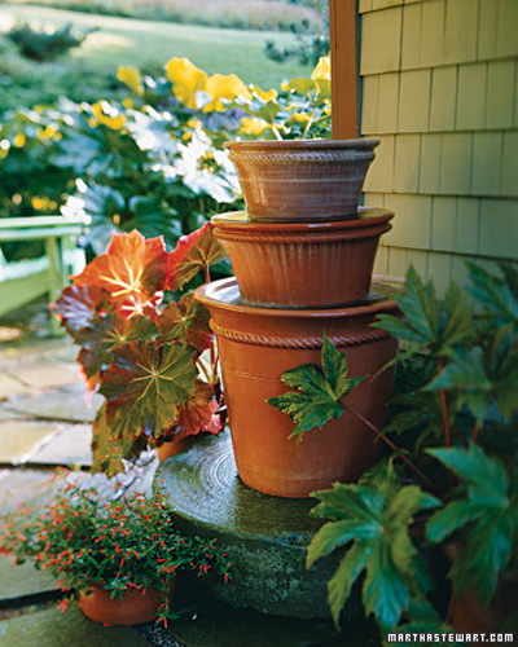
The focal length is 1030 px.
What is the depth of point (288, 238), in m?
1.896
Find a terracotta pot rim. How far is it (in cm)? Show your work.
Pixel: (231, 303)
Edges: (194, 295), (394, 308)
Size in pixels = sqrt((394 - 194)^2 + (308 - 295)^2) = 200 px
Real size: about 39.8 cm
Distance = focal length * real size / size in pixels = 1030 * 39.8 / 200 = 205.0 cm
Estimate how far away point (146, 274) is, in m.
2.334
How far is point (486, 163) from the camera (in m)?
2.020
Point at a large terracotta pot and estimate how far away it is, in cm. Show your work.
Pixel: (260, 382)
Edges: (232, 278), (328, 485)
Size in pixels = sqrt((328 - 232)^2 + (485 - 278)^2) = 228 px
Real size: about 44.2 cm
Distance = focal length * real size / size in pixels = 1030 * 44.2 / 228 = 199.7 cm
